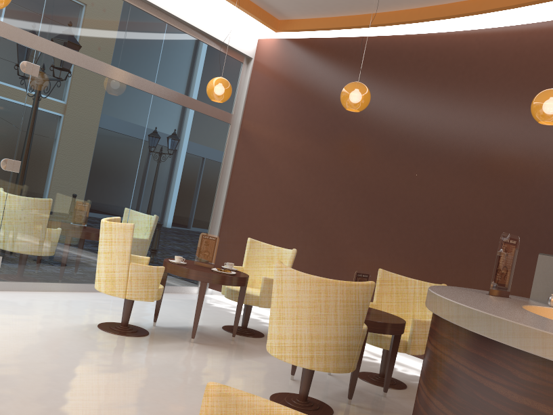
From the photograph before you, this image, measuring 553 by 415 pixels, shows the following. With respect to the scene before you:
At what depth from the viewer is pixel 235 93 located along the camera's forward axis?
28.4 feet

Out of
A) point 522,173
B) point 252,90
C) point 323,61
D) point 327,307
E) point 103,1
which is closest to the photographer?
point 327,307

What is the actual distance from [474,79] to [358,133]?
154cm

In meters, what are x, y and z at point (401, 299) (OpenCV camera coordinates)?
(1.24, 0.91, 5.97)

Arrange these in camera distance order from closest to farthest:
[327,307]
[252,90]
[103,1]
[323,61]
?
1. [327,307]
2. [103,1]
3. [323,61]
4. [252,90]

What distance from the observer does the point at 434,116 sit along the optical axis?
22.8 feet

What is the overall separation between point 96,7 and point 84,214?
90.8 inches

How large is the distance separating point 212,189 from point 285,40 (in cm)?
233

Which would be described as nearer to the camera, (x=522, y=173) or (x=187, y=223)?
(x=522, y=173)

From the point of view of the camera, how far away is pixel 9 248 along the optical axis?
6.17 meters

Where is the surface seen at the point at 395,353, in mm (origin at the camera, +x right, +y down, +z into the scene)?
(1008, 1239, 5087)

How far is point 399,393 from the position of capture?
5316 mm

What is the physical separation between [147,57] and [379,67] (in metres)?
2.86

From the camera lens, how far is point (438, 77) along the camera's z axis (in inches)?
275

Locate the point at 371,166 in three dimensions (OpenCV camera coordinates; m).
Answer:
(1.17, -0.51, 7.41)

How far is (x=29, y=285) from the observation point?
21.0ft

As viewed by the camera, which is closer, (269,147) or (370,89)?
(370,89)

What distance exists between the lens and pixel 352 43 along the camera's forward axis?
7830 millimetres

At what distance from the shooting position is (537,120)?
16.2 ft

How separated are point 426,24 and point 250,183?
10.3 feet

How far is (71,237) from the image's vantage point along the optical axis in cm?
677

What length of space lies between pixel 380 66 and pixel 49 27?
3884 millimetres

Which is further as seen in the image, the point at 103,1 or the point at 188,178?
the point at 188,178
